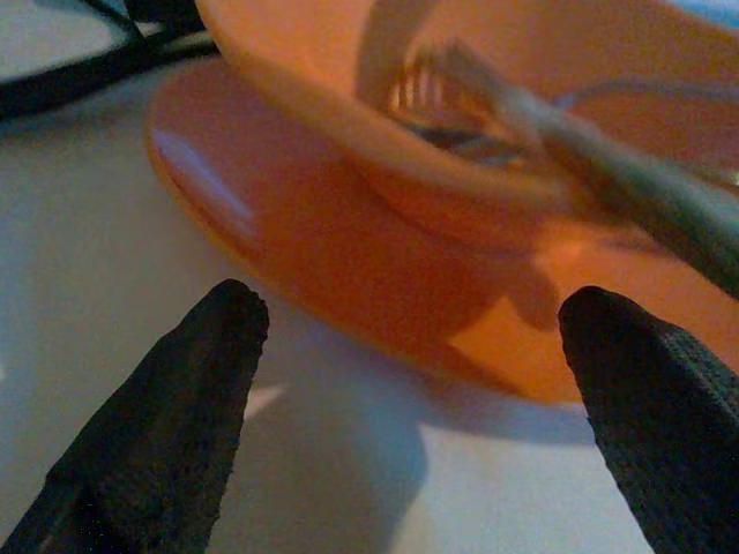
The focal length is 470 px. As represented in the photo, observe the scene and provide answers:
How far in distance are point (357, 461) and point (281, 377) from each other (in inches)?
1.07

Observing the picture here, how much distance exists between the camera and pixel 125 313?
0.12m

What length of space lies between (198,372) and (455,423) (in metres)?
0.07

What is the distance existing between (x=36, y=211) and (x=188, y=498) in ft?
0.40

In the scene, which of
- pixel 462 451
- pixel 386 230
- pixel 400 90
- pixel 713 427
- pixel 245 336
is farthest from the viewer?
pixel 400 90

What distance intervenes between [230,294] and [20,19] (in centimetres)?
22.5

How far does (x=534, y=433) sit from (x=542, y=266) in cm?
5.2

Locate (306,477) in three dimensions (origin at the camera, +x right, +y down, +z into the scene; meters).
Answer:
(-0.014, 0.043, 0.104)

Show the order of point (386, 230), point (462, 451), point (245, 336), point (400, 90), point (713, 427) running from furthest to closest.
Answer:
1. point (400, 90)
2. point (386, 230)
3. point (462, 451)
4. point (245, 336)
5. point (713, 427)

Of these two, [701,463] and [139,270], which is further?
[139,270]

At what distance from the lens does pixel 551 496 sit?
0.11m

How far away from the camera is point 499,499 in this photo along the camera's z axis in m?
0.11

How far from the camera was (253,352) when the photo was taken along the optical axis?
92 millimetres

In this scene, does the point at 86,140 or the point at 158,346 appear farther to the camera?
the point at 86,140

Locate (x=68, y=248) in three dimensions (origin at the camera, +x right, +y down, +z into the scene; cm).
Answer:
(-8.7, -1.0, 13.6)

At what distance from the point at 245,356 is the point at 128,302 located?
2.22 inches

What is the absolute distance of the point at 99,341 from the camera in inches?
4.67

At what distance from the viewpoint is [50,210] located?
143 millimetres

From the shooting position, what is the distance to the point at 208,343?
0.250 ft

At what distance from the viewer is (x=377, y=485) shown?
0.341 feet

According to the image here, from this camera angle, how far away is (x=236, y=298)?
89mm

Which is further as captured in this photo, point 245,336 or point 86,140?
point 86,140

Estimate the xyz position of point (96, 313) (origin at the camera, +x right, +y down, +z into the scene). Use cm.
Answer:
(-7.2, 0.8, 12.3)
